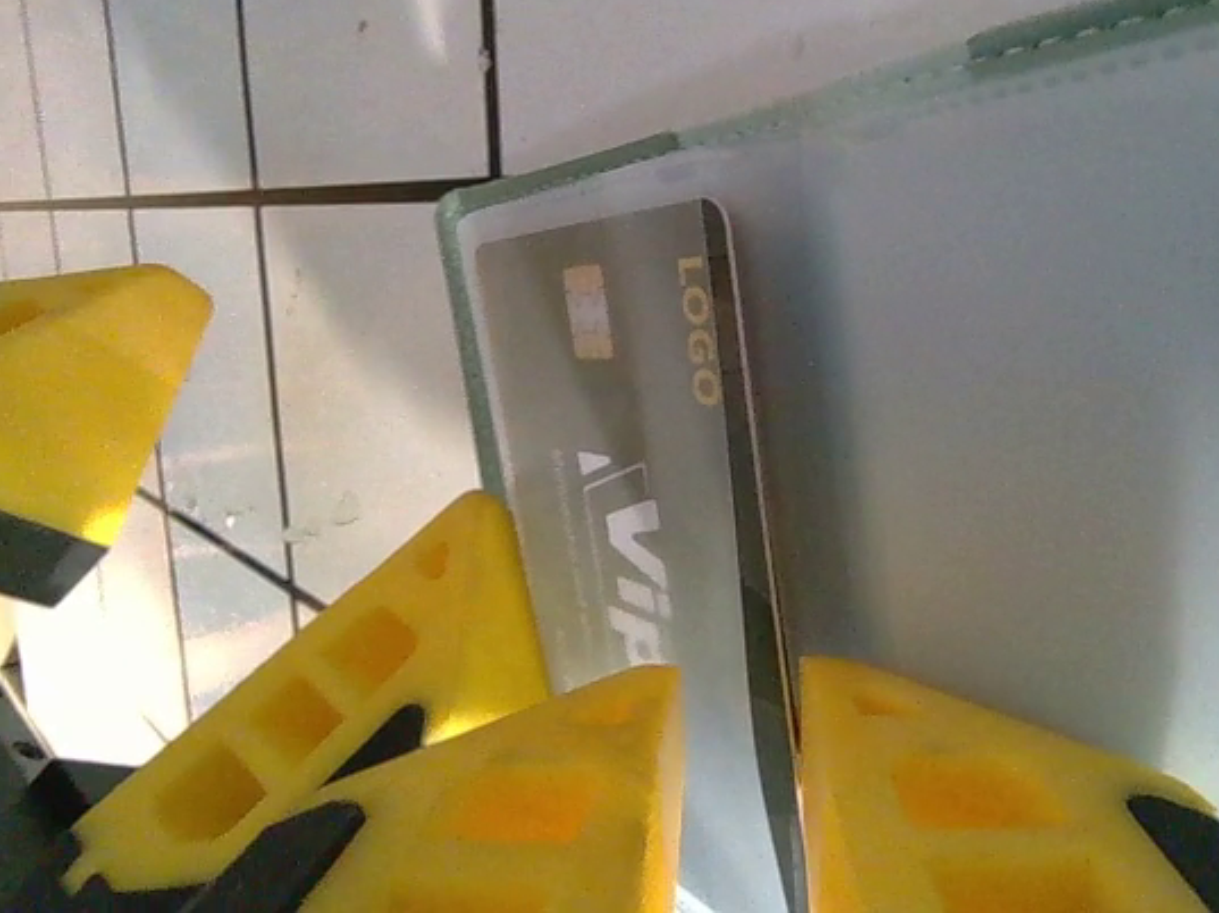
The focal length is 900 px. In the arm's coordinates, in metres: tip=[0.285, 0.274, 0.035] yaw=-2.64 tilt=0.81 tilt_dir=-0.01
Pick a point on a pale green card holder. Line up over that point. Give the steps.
Pale green card holder: at (1172, 394)
Going straight down, the gripper lands at: (845, 650)
Offset right in the picture ≈ 0.035 m
Offset up in the picture ≈ 0.033 m
Picture right, in the arm's axes = (cos(yaw), sin(yaw)) = (cos(-2.64), sin(-2.64)) = (-0.877, -0.481)
Picture up, in the arm's axes = (-sin(yaw), cos(yaw)) = (0.481, -0.877)
Move = offset right · picture right + offset up · picture up = 0.035 · (-0.877, -0.481) + 0.033 · (0.481, -0.877) = (-0.015, -0.046) m
Goal = tip + move = (0.285, 0.274) + (-0.015, -0.046) = (0.270, 0.228) m
Length of the move = √((-0.015)² + (-0.046)²) = 0.048 m
Lined up before moving (within 0.02 m)? 0.048 ≥ 0.02, so no
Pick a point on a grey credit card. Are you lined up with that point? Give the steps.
Grey credit card: at (639, 414)
Going straight down, the gripper lands at: (845, 650)
Offset right in the picture ≈ -0.029 m
Offset up in the picture ≈ 0.027 m
Picture right, in the arm's axes = (cos(yaw), sin(yaw)) = (cos(-2.64), sin(-2.64)) = (-0.877, -0.481)
Picture up, in the arm's axes = (-sin(yaw), cos(yaw)) = (0.481, -0.877)
Move = offset right · picture right + offset up · picture up = -0.029 · (-0.877, -0.481) + 0.027 · (0.481, -0.877) = (0.038, -0.010) m
Goal = tip + move = (0.285, 0.274) + (0.038, -0.010) = (0.323, 0.264) m
Length of the move = √(0.038² + (-0.010)²) = 0.039 m
Lined up (within 0.02 m)? 0.039 ≥ 0.02, so no
